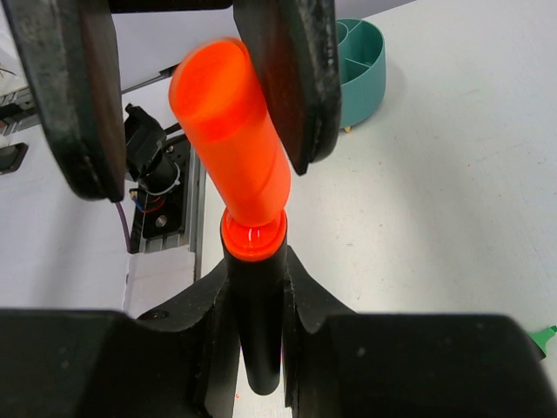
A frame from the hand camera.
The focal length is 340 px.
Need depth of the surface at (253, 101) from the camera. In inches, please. About 2.6 in
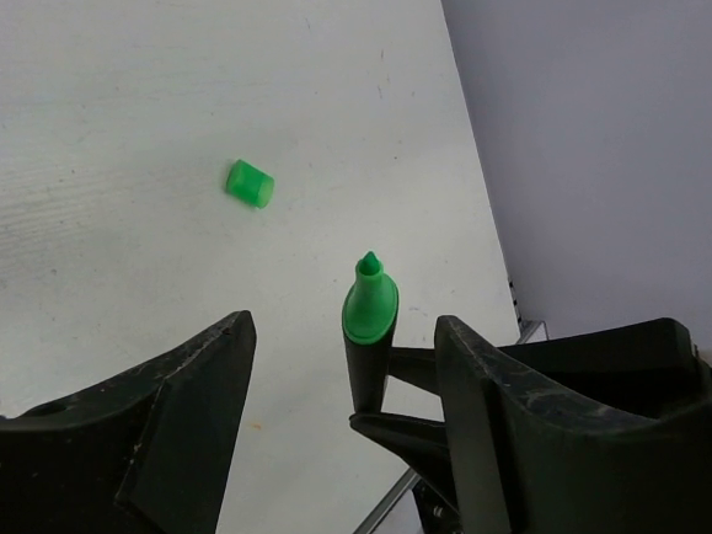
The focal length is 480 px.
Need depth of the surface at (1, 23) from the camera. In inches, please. About 10.2 in
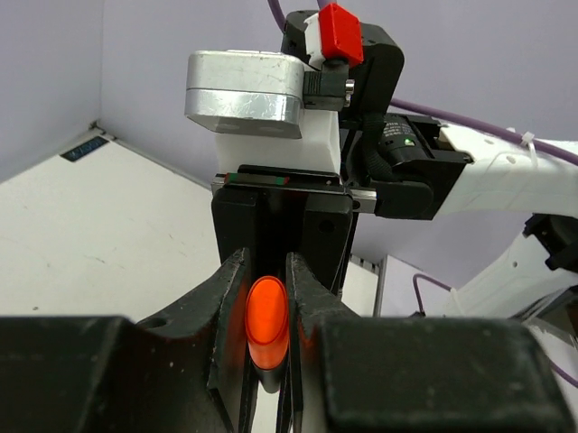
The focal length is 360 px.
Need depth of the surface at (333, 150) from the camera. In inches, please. About 6.4 in
